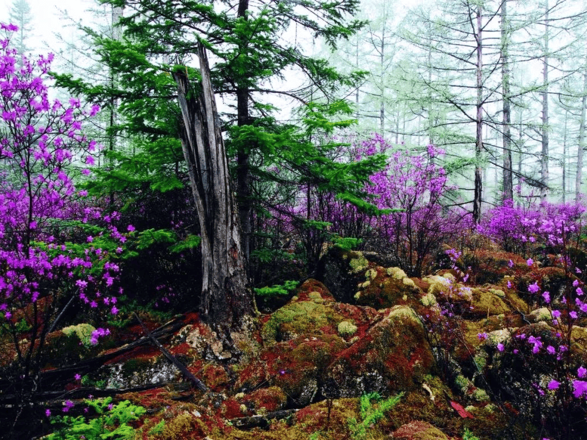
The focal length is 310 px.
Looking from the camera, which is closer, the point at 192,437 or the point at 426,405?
the point at 192,437

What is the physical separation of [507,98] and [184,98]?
10324 mm

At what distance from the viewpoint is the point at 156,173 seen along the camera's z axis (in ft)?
14.8

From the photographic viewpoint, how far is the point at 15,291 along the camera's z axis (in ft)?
11.6

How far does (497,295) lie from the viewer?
458cm

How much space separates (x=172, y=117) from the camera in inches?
162

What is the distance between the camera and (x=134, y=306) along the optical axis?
16.4ft

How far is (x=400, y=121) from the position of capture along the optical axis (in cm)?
2975

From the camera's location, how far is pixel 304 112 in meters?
5.05

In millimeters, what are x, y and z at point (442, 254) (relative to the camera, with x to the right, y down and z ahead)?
(3274, 762, 6747)

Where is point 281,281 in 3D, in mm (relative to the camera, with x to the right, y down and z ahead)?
(-213, 1100, 5528)

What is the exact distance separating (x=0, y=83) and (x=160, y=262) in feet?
10.5

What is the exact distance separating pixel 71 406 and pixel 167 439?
48.1 inches

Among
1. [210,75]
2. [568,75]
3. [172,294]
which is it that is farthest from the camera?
[568,75]

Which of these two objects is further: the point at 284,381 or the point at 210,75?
the point at 210,75

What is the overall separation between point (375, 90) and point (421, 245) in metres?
17.8

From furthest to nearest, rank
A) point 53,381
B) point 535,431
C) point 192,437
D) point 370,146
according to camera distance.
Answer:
point 370,146 > point 53,381 > point 535,431 > point 192,437

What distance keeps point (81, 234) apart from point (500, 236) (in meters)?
10.9

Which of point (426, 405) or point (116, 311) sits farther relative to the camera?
point (116, 311)

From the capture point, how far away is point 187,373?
124 inches

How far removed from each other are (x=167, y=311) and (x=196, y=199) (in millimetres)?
2233

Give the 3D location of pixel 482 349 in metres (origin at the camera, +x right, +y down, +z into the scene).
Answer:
(1.97, 1.34, 3.18)

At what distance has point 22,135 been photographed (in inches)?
112
